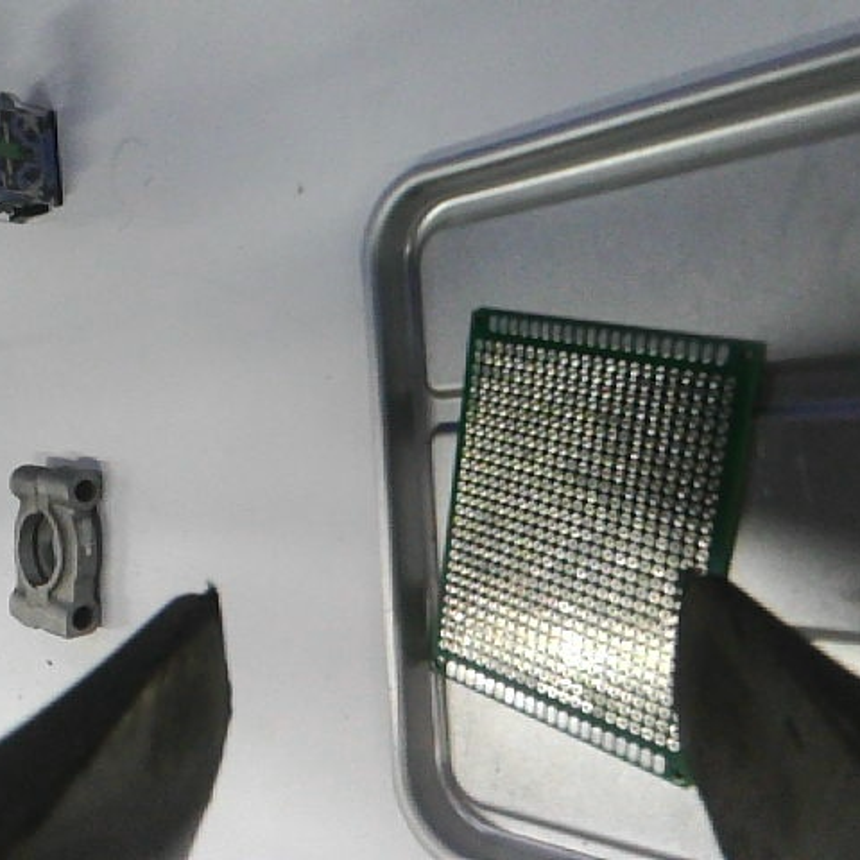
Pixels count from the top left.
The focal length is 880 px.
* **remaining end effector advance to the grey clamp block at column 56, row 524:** 152 millimetres
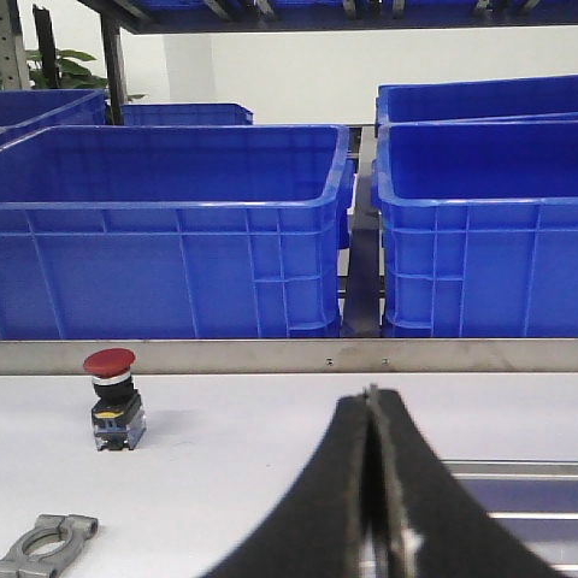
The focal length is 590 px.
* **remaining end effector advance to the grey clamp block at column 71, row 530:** 201 millimetres
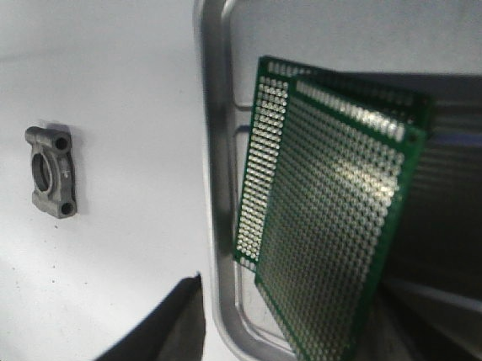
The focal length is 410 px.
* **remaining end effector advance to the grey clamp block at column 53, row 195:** 140 millimetres
